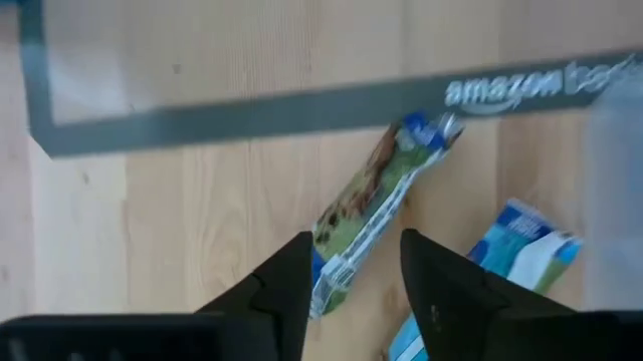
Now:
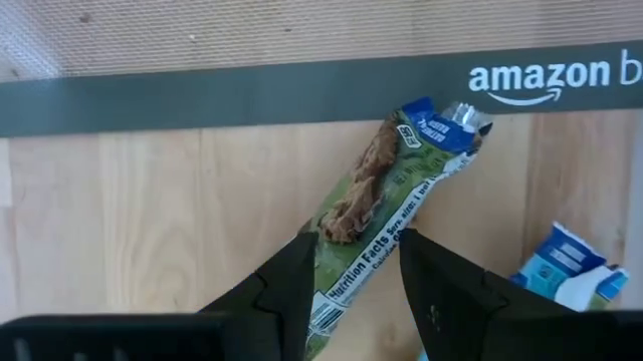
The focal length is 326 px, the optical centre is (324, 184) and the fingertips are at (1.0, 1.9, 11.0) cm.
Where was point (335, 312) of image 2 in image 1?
[348, 270]
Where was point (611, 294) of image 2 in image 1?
[568, 259]
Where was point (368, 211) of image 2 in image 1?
[371, 194]
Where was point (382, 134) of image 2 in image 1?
[385, 139]
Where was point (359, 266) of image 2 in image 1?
[364, 234]
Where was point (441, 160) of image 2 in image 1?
[424, 156]
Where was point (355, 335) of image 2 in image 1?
[365, 292]
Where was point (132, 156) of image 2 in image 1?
[204, 163]
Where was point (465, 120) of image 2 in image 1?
[448, 125]
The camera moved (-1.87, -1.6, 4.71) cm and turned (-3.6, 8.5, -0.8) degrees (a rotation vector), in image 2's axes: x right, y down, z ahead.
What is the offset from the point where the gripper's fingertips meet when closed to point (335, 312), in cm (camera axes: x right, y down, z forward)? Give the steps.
In image 1: (348, 270)
Lens distortion: small
With the camera's turn undone = (348, 270) rotated by (3.6, -8.5, 0.8) degrees = (298, 248)
Parallax in y = 248 - 312 = -64 px
Pixels from centre = 248 - 184 = 64 px
Depth = (focal length * move down - pixels from centre * move ahead) / parallax = (326 * (-1.6) - 64 * 4.71) / (-64) = (-521.6 - 301.44) / (-64) = -823.04 / (-64) = 12.9 cm
Right of the camera = (x - centre x) * depth / focal length = (335 - 324) * 12.9 / 326 = 0.4 cm
Down from the camera = (y - centre y) * depth / focal length = (312 - 184) * 12.9 / 326 = 5.1 cm
From the fingertips = (right, down, depth) - fingertips = (0.4, 5.1, 12.9) - (1.0, 1.9, 11.0) = (-0.6, 3.2, 1.9) cm
Between the fingers? no
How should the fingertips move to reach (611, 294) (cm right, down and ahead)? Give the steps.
In image 1: (568, 259)
Lens distortion: small
With the camera's turn undone = (568, 259) rotated by (3.6, -8.5, 0.8) degrees = (497, 235)
Parallax in x = 497 - 611 = -114 px
Pixels from centre = 497 - 324 = 173 px
Depth = (focal length * move right - pixels from centre * move ahead) / parallax = (326 * (-1.87) - 173 * 4.71) / (-114) = (-609.62 - 814.83) / (-114) = -1424.45 / (-114) = 12.5 cm
Right of the camera: about 11.2 cm
Down from the camera: about 4.3 cm
From the fingertips = (right, down, depth) - fingertips = (11.2, 4.3, 12.5) - (1.0, 1.9, 11.0) = (10.2, 2.4, 1.5) cm
Between the fingers? no
